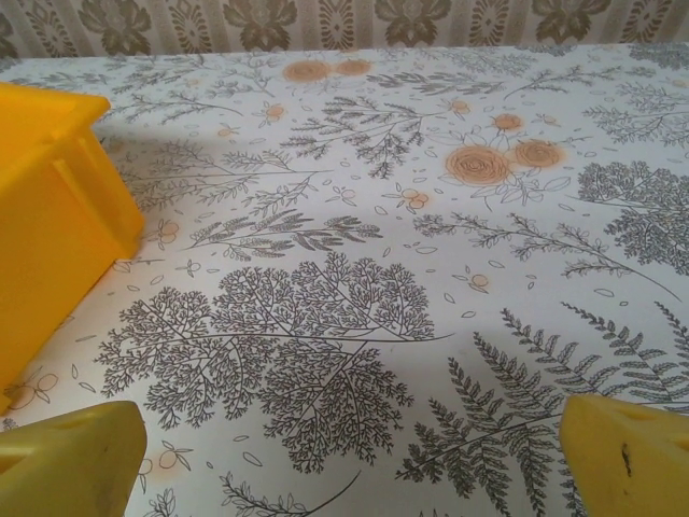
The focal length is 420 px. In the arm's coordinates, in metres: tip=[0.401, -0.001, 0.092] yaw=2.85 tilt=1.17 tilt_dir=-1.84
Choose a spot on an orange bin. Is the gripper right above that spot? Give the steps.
Orange bin: at (70, 215)
Where the gripper would land: (362, 499)
Gap right in the image ≈ -0.126 m
Gap up in the image ≈ 0.104 m
Image right, in the arm's axes = (cos(yaw), sin(yaw)) = (cos(2.85), sin(2.85)) = (-0.958, 0.287)
Image up, in the arm's axes = (-sin(yaw), cos(yaw)) = (-0.287, -0.958)
Move = gap right × image right + gap up × image up = -0.126 × (-0.958, 0.287) + 0.104 × (-0.287, -0.958) = (0.091, -0.136) m
Goal = tip + move = (0.401, -0.001) + (0.091, -0.136) = (0.492, -0.137) m
Length of the move = √(0.091² + (-0.136)²) = 0.164 m
Lined up (within 0.02 m)? 0.164 ≥ 0.02, so no
